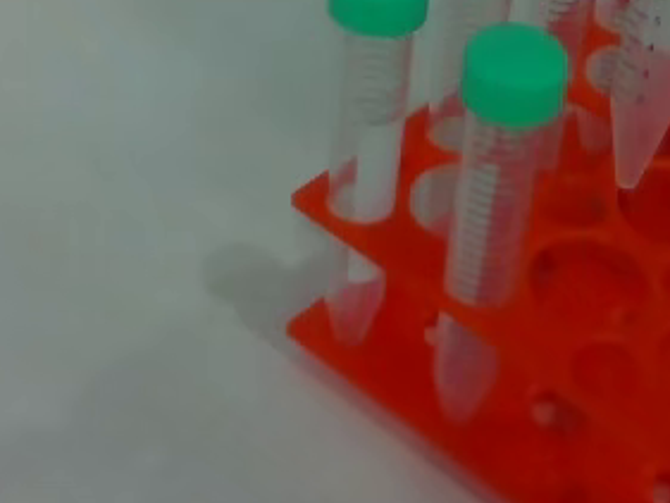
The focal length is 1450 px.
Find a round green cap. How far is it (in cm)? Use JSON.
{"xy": [513, 63], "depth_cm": 27.2}
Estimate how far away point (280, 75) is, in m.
0.447
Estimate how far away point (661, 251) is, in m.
0.339
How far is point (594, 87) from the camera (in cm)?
38.0
